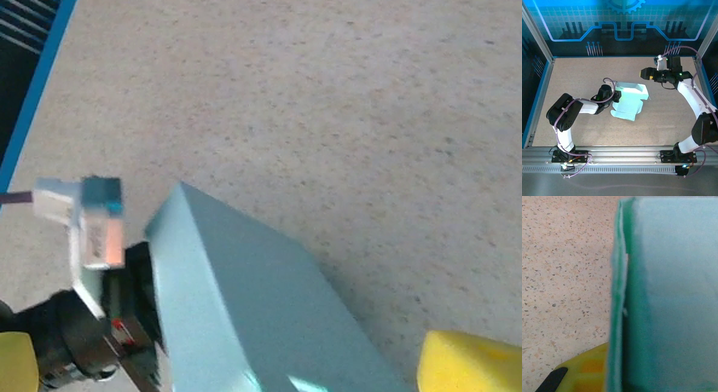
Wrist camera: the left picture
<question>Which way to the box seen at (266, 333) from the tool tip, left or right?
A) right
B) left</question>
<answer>A</answer>
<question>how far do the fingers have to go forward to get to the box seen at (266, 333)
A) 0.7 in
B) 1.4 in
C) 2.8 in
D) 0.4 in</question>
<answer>C</answer>
